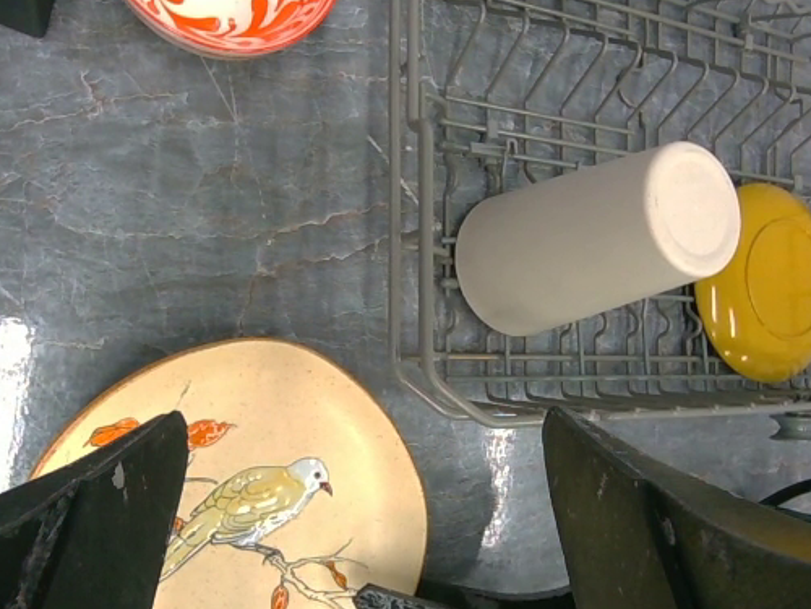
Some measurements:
<question>Pushing the yellow plate at [768, 309] rightward: does that bring it nearer the image centre?
(1) no
(2) yes</question>
<answer>1</answer>
<question>To put the cup at the image centre by turning the camera, should the camera turn left or right?
(1) left
(2) right</question>
<answer>2</answer>
<question>If the robot was trying to centre the cup, did its aim overshoot to the left?
(1) no
(2) yes</question>
<answer>2</answer>
<question>Does moving the yellow plate at [768, 309] to the image centre require decreasing its x-coordinate?
(1) yes
(2) no</question>
<answer>1</answer>
